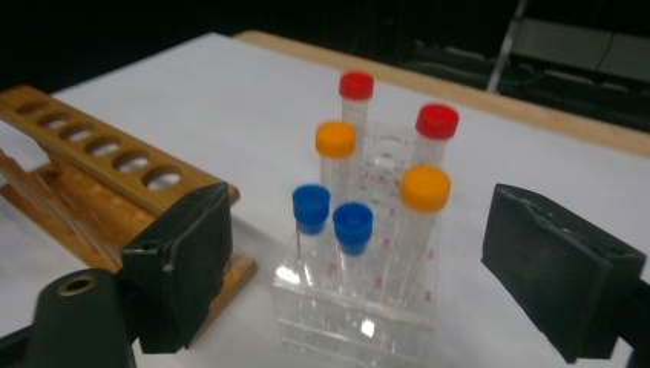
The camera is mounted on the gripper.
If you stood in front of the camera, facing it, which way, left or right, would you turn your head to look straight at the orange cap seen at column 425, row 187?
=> left
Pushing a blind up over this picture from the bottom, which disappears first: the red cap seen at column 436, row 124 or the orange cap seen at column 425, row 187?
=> the orange cap
